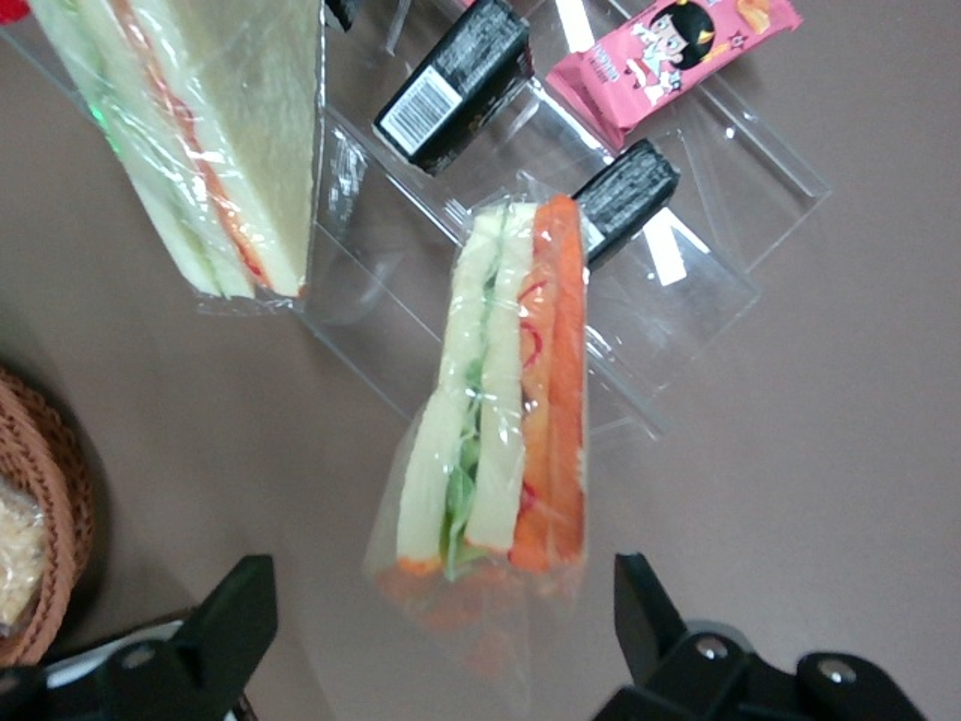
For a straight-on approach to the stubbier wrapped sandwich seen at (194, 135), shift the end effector 8.6 centimetres left and 12.2 centimetres up.
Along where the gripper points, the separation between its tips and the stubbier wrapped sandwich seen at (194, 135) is 4.8 centimetres.
